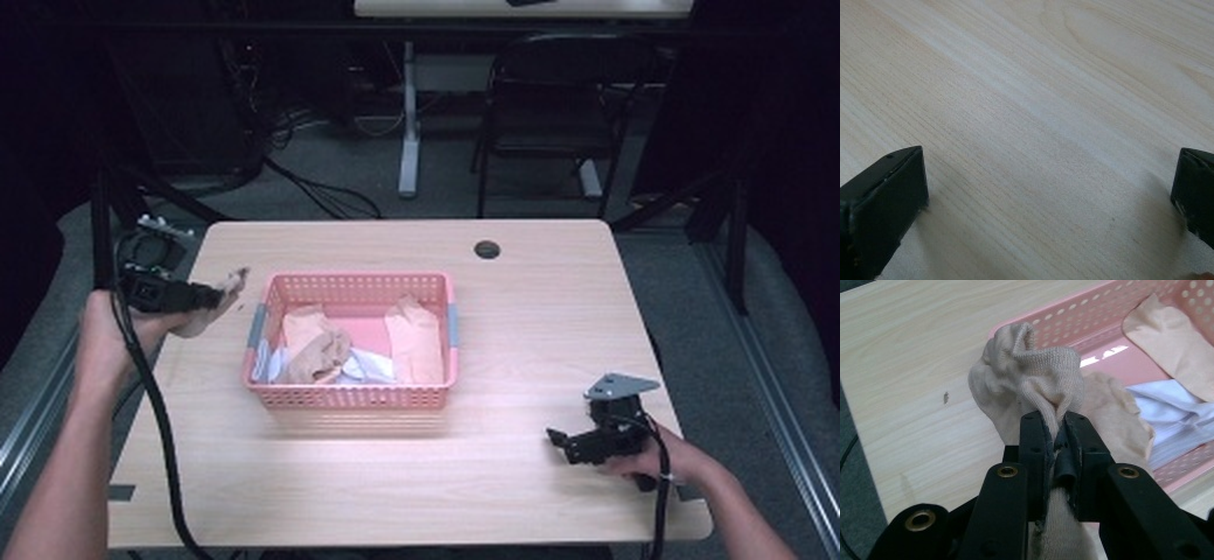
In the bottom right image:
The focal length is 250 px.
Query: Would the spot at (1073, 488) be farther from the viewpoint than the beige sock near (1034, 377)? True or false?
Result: False
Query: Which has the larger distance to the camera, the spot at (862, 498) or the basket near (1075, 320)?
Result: The spot at (862, 498)
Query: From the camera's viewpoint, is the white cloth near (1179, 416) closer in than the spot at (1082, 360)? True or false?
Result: True
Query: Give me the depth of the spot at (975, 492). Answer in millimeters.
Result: 286 millimeters
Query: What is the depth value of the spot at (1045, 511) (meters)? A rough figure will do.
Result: 0.08 meters
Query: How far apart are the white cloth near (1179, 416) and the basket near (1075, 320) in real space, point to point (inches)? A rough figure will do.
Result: 6 inches
